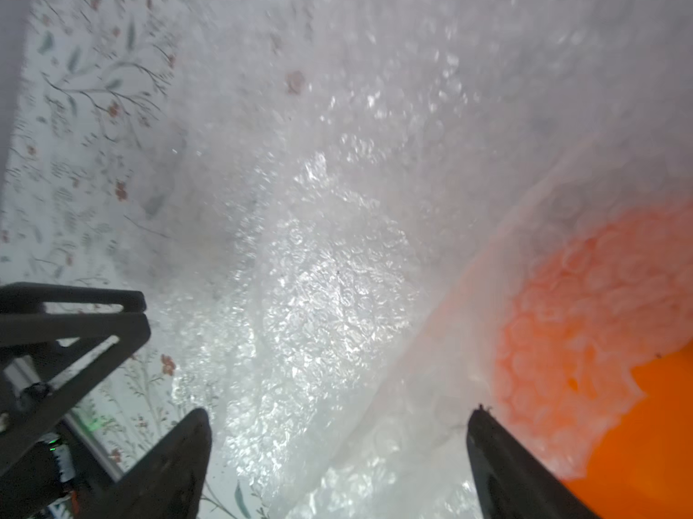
Not the pixel distance, the real one: how far is the orange dinner plate near column 688, row 437 from the point at column 613, row 154? [millimetres] Answer in a sentence.
A straight line from the orange dinner plate near column 688, row 437 to the point at column 613, row 154 would be 126 mm long.
closer one? the point at column 52, row 253 / the point at column 5, row 298
Answer in a sentence.
Measured from the camera, the closer of the point at column 52, row 253 and the point at column 5, row 298 is the point at column 5, row 298.
What's the length of the vector from the point at column 504, row 392 to the point at column 575, row 410? [millimetres] Answer in a sentence.
The distance separating the point at column 504, row 392 and the point at column 575, row 410 is roughly 32 mm.
Report the depth value at the orange dinner plate near column 688, row 437. [millimetres] Answer in a sentence.
The range from the camera to the orange dinner plate near column 688, row 437 is 144 mm.
Give the depth of the point at column 575, row 410 relative to the camera. [millimetres] Answer in a sentence.
Seen from the camera, the point at column 575, row 410 lies at a depth of 160 mm.
How far off is the point at column 421, row 253 from the point at column 491, row 168? [millimetres] Answer in a sentence.
The segment joining the point at column 491, row 168 and the point at column 421, row 253 has a length of 58 mm.
